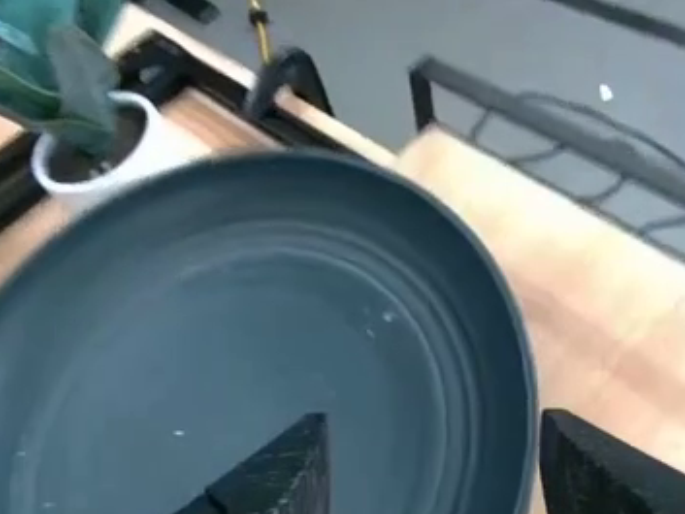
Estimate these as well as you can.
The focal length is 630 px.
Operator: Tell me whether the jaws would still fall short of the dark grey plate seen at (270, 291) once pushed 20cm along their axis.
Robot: No.
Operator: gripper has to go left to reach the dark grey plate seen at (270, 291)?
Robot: Yes.
